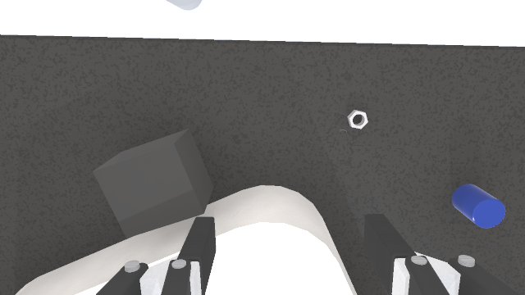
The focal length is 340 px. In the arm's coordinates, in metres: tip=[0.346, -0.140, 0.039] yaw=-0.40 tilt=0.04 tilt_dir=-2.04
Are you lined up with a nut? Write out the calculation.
Nut: pixel (361, 123)
Going straight down, the gripper lands at: (282, 179)
Error right in the image ~ 0.047 m
Error up in the image ~ 0.036 m
Image right, in the arm's axes = (cos(yaw), sin(yaw)) = (cos(-0.40), sin(-0.40)) = (0.921, -0.389)
Image up, in the arm's axes = (-sin(yaw), cos(yaw)) = (0.389, 0.921)
Move = error right * image right + error up * image up = 0.047 * (0.921, -0.389) + 0.036 * (0.389, 0.921) = (0.057, 0.015) m
New position = tip + move = (0.346, -0.140) + (0.057, 0.015) = (0.403, -0.125) m
Length of the move = sqrt(0.057**2 + 0.015**2) = 0.059 m
Lined up (within 0.02 m)? 0.059 >= 0.02, so no
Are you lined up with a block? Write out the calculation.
Block: pixel (156, 183)
Going straight down, the gripper lands at: (282, 179)
Error right in the image ~ -0.065 m
Error up in the image ~ 0.013 m
Image right, in the arm's axes = (cos(yaw), sin(yaw)) = (cos(-0.40), sin(-0.40)) = (0.921, -0.389)
Image up, in the arm's axes = (-sin(yaw), cos(yaw)) = (0.389, 0.921)
Move = error right * image right + error up * image up = -0.065 * (0.921, -0.389) + 0.013 * (0.389, 0.921) = (-0.055, 0.037) m
New position = tip + move = (0.346, -0.140) + (-0.055, 0.037) = (0.291, -0.103) m
Length of the move = sqrt((-0.055)**2 + 0.037**2) = 0.066 m
Lined up (within 0.02 m)? 0.066 >= 0.02, so no
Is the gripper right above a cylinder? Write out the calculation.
Cylinder: pixel (478, 206)
Going straight down, the gripper lands at: (282, 179)
Error right in the image ~ 0.109 m
Error up in the image ~ -0.008 m
Image right, in the arm's axes = (cos(yaw), sin(yaw)) = (cos(-0.40), sin(-0.40)) = (0.921, -0.389)
Image up, in the arm's axes = (-sin(yaw), cos(yaw)) = (0.389, 0.921)
Move = error right * image right + error up * image up = 0.109 * (0.921, -0.389) + (-0.008) * (0.389, 0.921) = (0.097, -0.050) m
New position = tip + move = (0.346, -0.140) + (0.097, -0.050) = (0.443, -0.190) m
Length of the move = sqrt(0.097**2 + (-0.050)**2) = 0.109 m
Lined up (within 0.02 m)? 0.109 >= 0.02, so no
